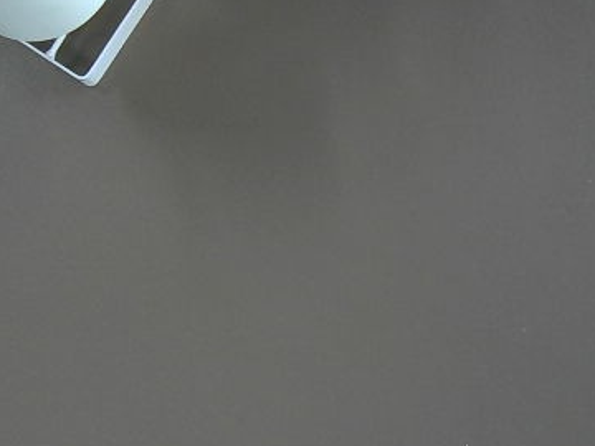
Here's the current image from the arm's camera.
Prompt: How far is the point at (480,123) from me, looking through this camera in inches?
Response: 15.7 inches

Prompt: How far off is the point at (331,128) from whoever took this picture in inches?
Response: 16.0 inches

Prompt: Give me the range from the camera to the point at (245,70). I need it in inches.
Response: 16.3 inches

